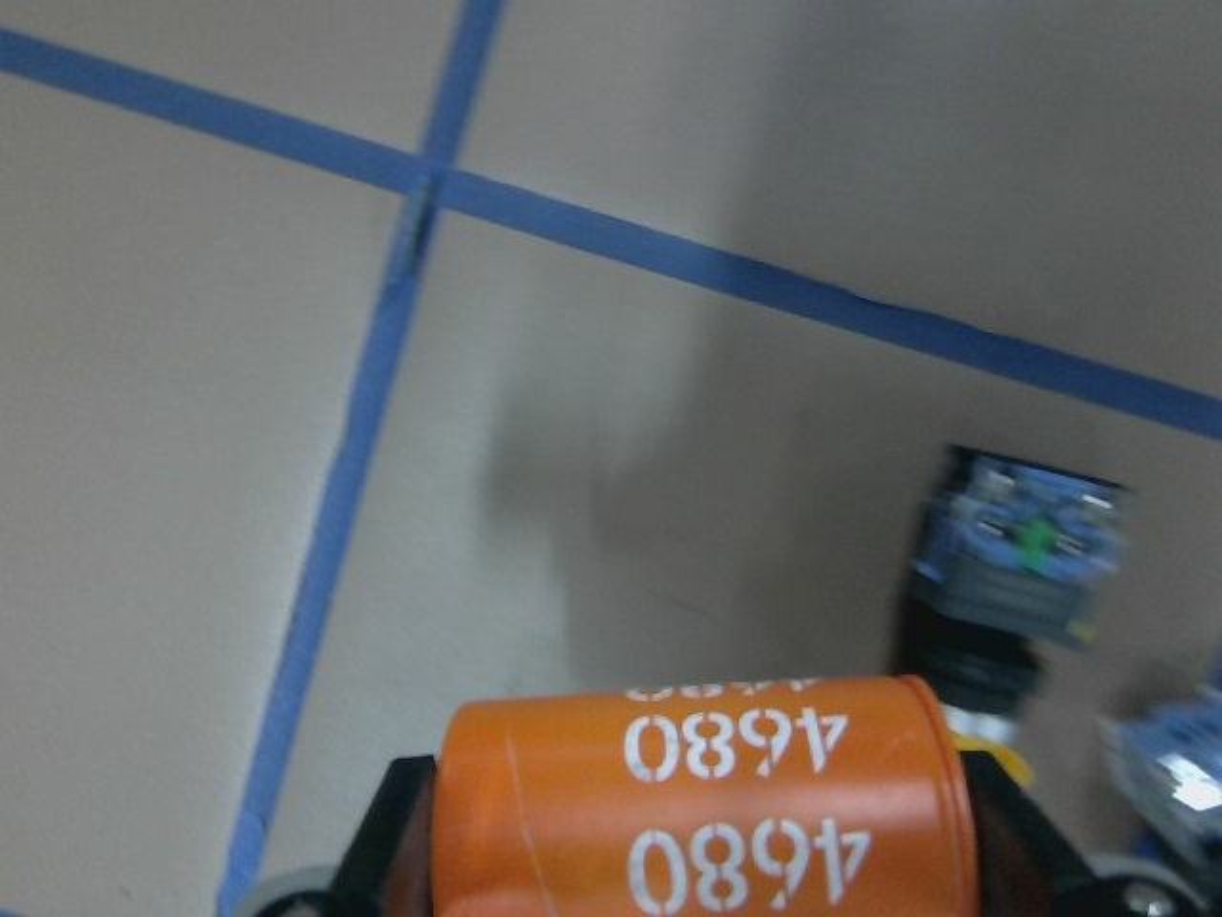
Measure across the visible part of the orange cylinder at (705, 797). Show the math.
Actual span ≈ 7.9 cm
Opposite edges: (436, 797), (967, 797)
Apparent span = 967 − 436 = 531 px
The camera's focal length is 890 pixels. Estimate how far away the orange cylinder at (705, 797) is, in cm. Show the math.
Distance from the camera = focal length × actual span ÷ apparent span = 890 × 7.9 ÷ 531 = 13.2 cm
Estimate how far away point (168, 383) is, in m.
0.231
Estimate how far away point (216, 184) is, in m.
0.222
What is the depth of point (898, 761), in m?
0.132
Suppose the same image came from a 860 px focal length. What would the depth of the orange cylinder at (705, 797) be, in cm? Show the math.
Distance from the camera = focal length × actual span ÷ apparent span = 860 × 7.9 ÷ 531 = 12.8 cm
